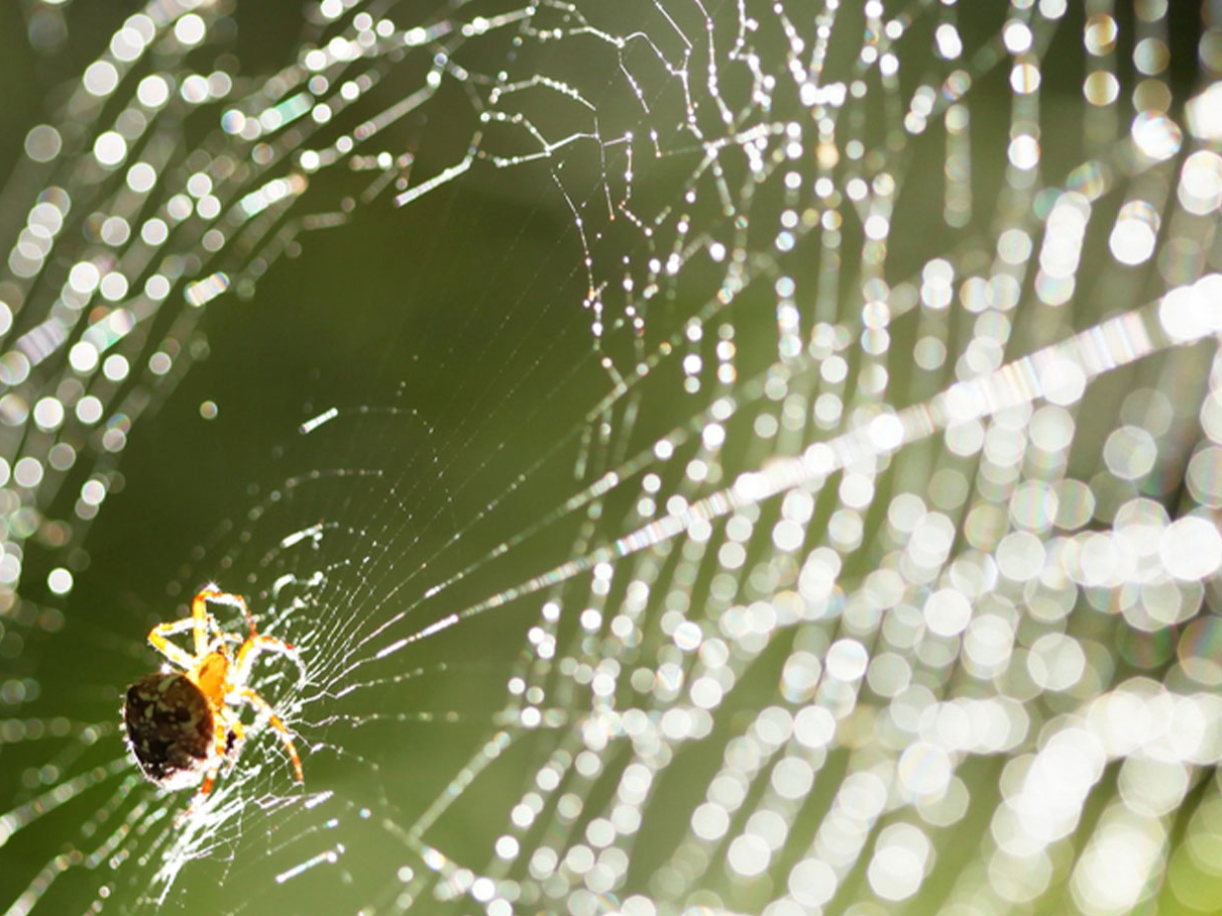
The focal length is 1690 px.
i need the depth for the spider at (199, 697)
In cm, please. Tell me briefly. The spider at (199, 697) sits about 10 cm away.
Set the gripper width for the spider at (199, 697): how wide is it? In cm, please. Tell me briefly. 1 cm, roughly.
